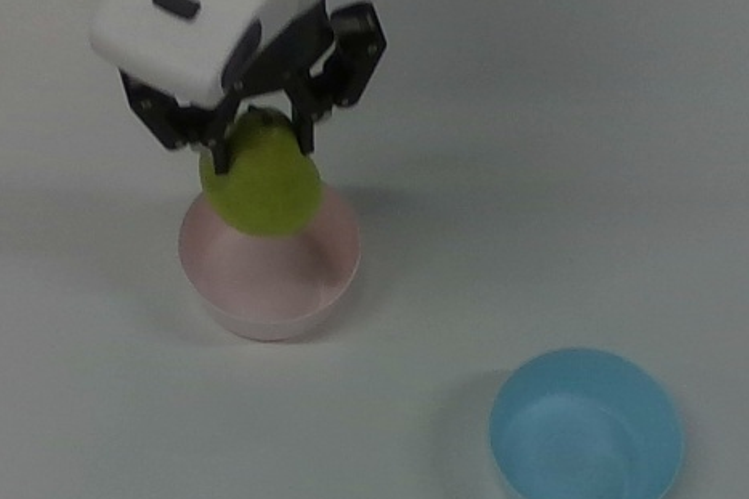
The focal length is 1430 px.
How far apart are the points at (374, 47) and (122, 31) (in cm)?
17.3
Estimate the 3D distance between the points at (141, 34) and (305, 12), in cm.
9.0
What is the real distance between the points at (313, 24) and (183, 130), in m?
0.120
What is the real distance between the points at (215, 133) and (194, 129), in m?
0.012
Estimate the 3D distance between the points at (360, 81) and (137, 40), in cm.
18.9
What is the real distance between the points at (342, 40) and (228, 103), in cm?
6.8
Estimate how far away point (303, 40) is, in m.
0.692
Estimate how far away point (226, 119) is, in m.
0.766
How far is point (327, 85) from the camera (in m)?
0.791
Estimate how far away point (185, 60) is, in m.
0.616
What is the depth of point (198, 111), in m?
0.788
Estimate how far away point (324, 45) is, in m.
0.739
